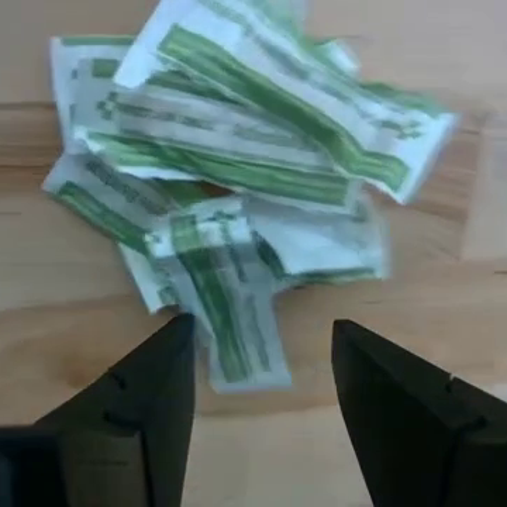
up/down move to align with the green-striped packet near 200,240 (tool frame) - up: 2.6 cm
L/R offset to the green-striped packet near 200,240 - left: 1.6 cm
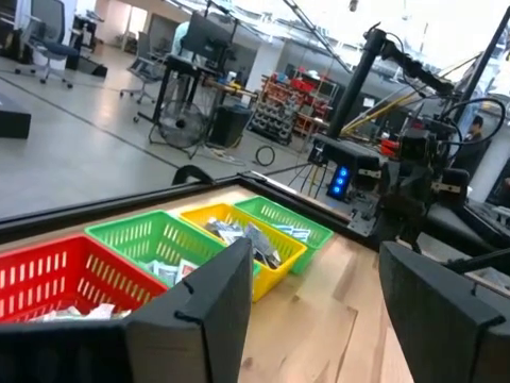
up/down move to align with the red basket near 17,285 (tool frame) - down: 10.8 cm
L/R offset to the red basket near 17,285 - left: 23.0 cm
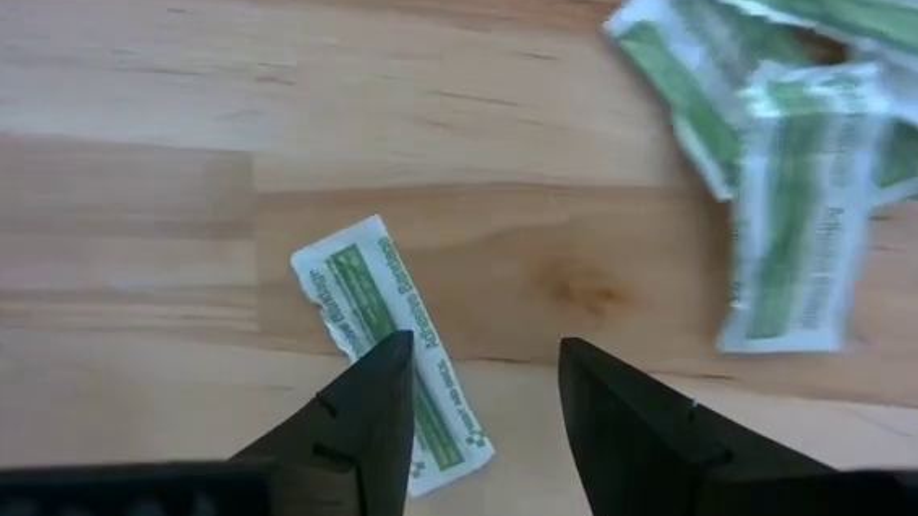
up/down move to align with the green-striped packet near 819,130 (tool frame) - up: 4.7 cm
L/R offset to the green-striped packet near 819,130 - right: 5.3 cm
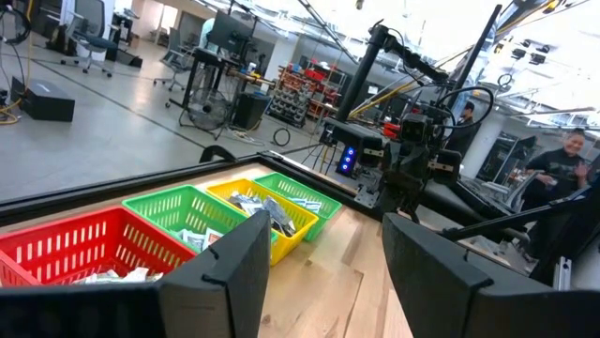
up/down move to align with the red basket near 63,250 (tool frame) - down: 10.6 cm
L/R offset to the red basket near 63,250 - left: 23.0 cm
